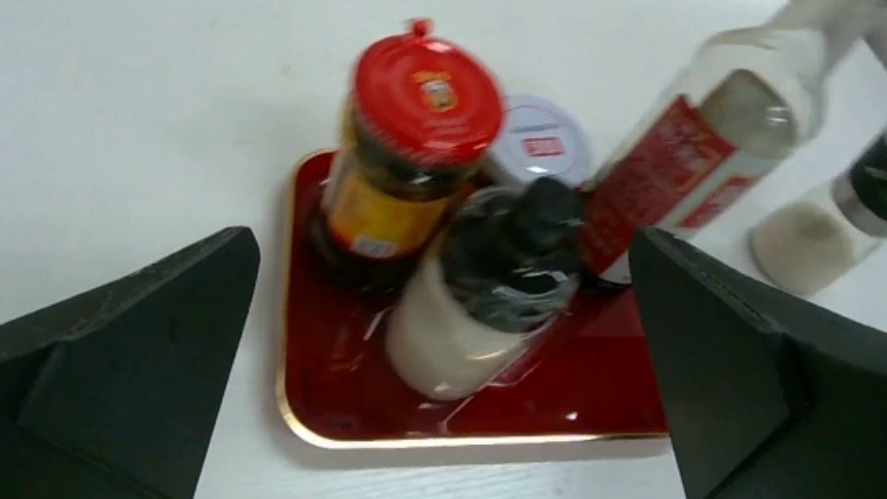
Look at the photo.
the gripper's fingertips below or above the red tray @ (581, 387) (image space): above
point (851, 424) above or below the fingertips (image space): below
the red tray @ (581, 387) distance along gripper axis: 0.052 m
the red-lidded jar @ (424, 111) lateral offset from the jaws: left by 0.010 m
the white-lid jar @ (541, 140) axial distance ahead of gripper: 0.136 m
